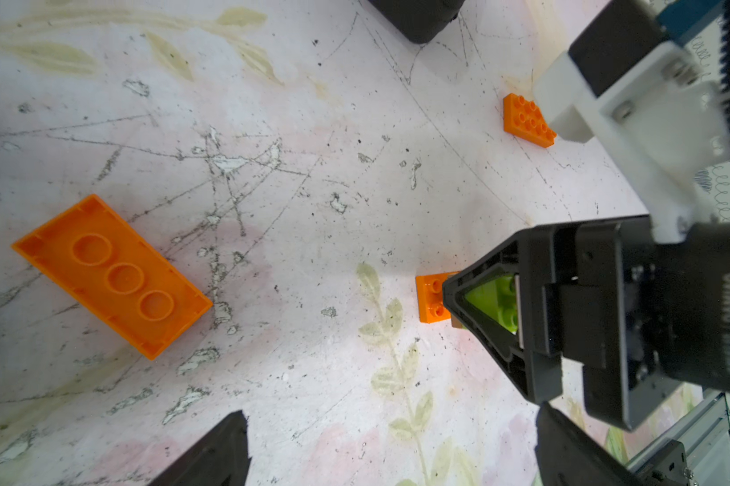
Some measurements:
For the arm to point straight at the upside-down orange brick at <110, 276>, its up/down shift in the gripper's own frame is 1.0 inches up.
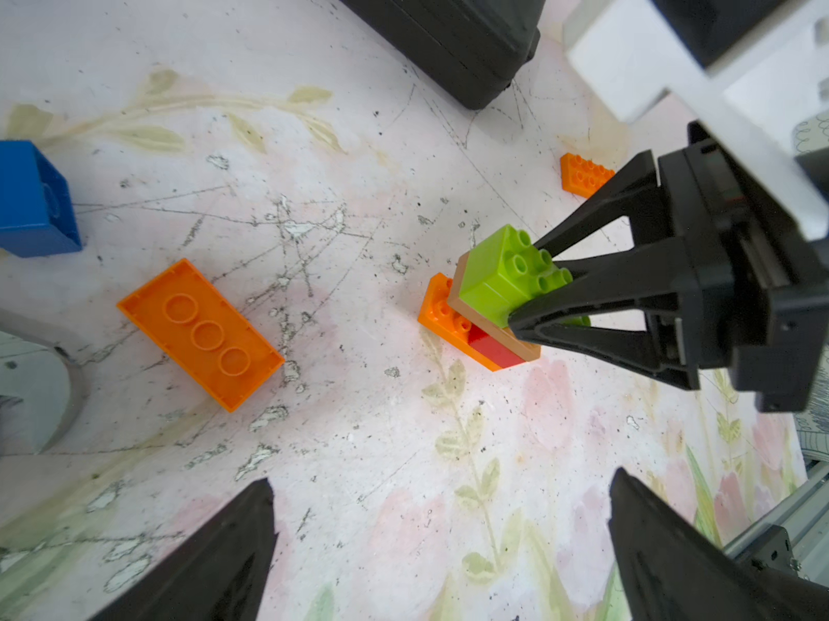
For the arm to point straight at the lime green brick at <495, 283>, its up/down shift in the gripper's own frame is 0.9 inches up.
